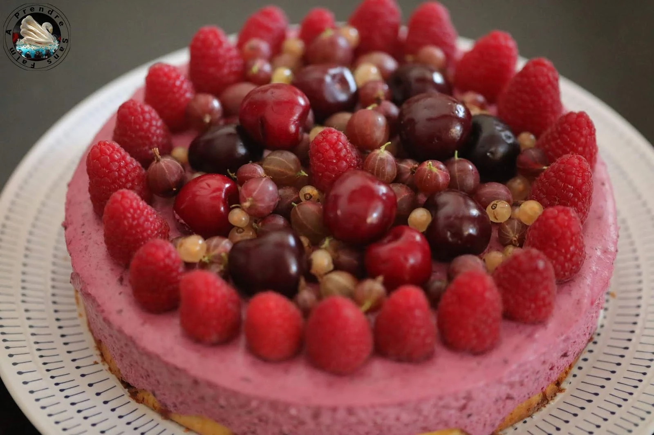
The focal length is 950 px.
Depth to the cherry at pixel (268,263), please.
12 inches
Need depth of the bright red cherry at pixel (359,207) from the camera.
12 inches
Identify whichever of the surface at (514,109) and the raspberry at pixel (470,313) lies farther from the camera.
the surface at (514,109)
